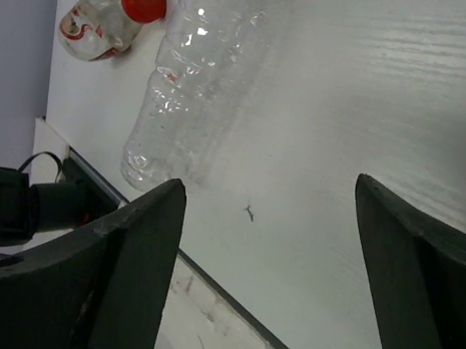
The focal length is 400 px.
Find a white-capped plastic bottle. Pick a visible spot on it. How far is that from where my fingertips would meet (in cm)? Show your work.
Where the fingertips would meet: pixel (269, 185), depth ≈ 14.9 cm
White-capped plastic bottle: pixel (219, 5), depth ≈ 25.9 cm
Forward = object depth − fingertip depth = 25.9 − 14.9 = 11.0 cm
Right of the fingertips ≈ -3.6 cm
Down from the fingertips ≈ -10.4 cm
Total distance = √(forward² + right² + down²) = √(11.0² + (-3.6)² + (-10.4)²) = 15.6 cm
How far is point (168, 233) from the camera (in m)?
0.127
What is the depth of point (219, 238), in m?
0.316
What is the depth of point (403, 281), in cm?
9.0
